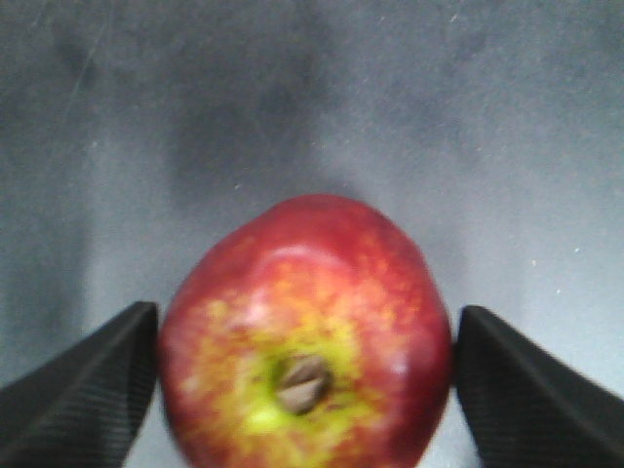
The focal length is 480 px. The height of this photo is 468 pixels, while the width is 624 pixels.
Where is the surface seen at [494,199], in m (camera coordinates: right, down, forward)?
(0.064, -0.007, 0.170)

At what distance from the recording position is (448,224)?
0.556 feet

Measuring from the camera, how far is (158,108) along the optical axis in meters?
0.173

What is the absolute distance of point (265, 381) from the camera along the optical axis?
9.7 cm

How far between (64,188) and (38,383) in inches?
4.15

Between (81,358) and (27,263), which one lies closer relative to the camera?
(81,358)

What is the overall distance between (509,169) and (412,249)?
0.245 ft

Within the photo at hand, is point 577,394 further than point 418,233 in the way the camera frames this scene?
No

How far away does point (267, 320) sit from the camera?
96mm

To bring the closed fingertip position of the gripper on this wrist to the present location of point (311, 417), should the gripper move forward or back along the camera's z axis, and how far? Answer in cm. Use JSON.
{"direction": "back", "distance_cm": 2.4}

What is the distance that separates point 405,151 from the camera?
172mm

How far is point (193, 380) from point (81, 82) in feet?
0.411

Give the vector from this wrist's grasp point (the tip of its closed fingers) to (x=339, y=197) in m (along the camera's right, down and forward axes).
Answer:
(0.007, -0.036, 0.005)

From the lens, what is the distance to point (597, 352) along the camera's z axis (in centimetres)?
16.6

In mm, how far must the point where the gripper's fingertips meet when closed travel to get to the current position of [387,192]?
69

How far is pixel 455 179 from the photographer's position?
171mm

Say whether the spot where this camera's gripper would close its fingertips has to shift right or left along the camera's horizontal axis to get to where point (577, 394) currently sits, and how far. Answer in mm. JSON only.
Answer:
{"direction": "right", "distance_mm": 43}

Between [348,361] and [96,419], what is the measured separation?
1.86 inches

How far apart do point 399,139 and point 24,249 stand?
13.5cm

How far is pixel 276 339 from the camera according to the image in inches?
3.77

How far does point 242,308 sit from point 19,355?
0.111m

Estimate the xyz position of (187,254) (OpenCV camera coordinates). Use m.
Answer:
(-0.043, 0.012, 0.168)

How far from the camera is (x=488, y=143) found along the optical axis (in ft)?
0.565

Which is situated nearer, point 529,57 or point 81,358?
point 81,358

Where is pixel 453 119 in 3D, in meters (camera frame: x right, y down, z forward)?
(0.050, -0.036, 0.173)
